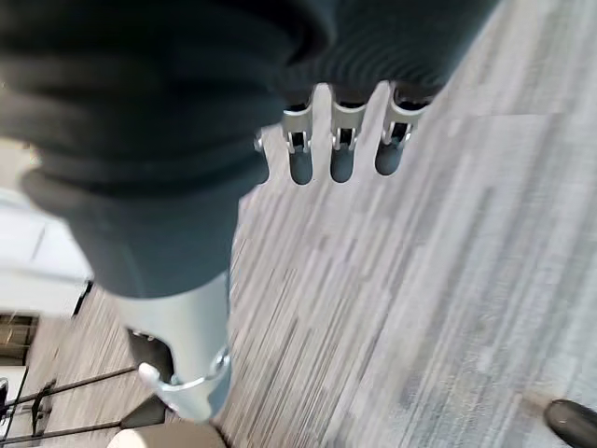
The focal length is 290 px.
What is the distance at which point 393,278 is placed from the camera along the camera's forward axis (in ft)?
2.350

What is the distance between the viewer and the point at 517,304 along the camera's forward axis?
0.542m

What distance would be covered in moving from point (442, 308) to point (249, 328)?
0.621 meters

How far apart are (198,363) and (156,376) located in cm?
1.5

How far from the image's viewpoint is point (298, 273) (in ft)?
3.050

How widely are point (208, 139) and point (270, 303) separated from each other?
3.149ft

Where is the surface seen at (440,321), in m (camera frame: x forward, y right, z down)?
(0.621, 0.328, 0.175)

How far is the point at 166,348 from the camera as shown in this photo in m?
0.074

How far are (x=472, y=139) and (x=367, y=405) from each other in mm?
654

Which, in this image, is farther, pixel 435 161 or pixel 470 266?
pixel 435 161

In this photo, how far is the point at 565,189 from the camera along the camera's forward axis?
535mm

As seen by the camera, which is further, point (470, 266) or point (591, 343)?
point (470, 266)

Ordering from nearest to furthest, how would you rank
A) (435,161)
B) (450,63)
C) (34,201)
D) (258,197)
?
(34,201), (450,63), (435,161), (258,197)

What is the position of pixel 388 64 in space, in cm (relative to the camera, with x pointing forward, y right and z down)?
(6.5, 2.3, -3.8)

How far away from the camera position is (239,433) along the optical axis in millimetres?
919

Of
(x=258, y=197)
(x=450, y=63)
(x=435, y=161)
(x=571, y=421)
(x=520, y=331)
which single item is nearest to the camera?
(x=450, y=63)

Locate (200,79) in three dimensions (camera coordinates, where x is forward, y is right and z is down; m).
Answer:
(0.043, -0.012, -0.023)

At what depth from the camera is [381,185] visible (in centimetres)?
80.4

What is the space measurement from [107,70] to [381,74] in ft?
0.188

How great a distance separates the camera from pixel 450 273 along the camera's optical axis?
2.081ft

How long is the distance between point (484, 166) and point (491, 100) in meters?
0.162

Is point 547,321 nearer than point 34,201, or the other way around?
point 34,201

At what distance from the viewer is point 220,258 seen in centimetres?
6.5
